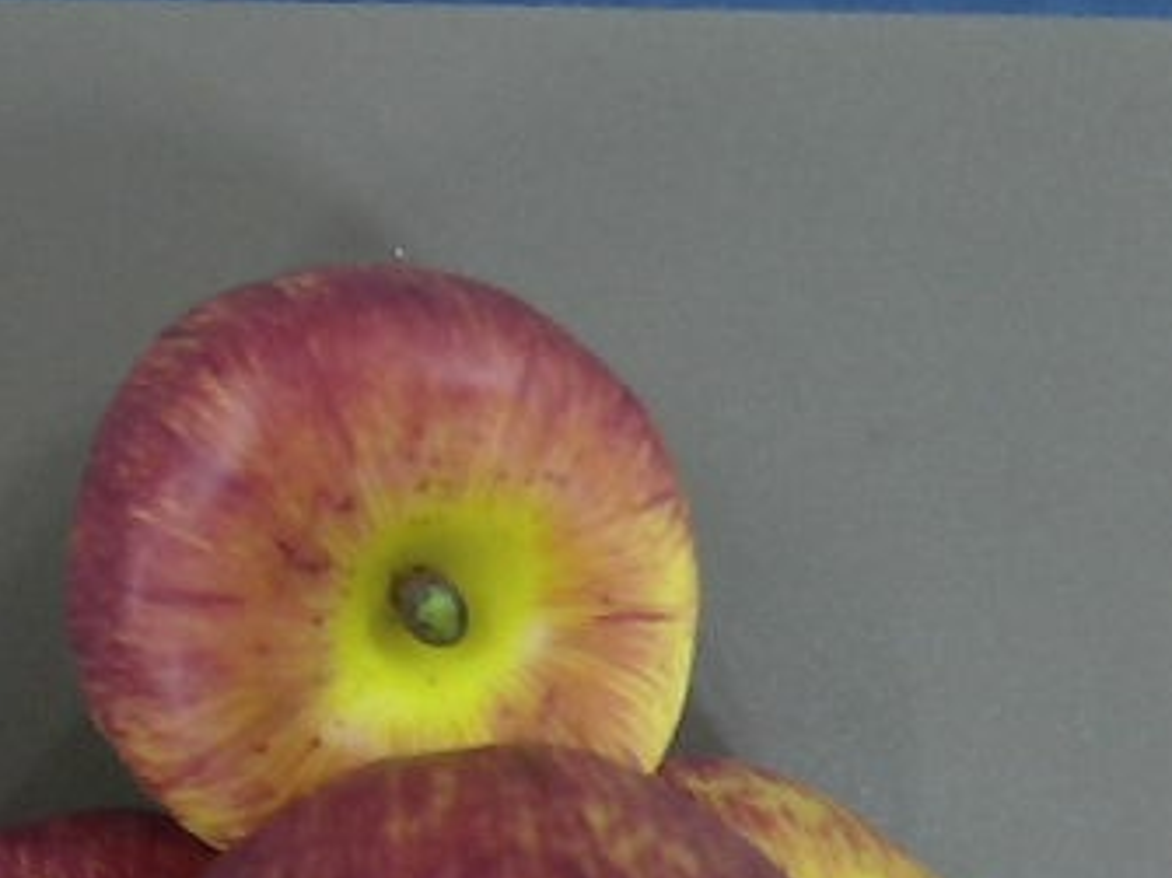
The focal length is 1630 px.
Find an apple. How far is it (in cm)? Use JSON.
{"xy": [379, 519], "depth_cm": 16.3}
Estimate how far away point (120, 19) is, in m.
0.213
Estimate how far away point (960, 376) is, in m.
0.235
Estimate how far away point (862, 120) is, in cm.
23.2
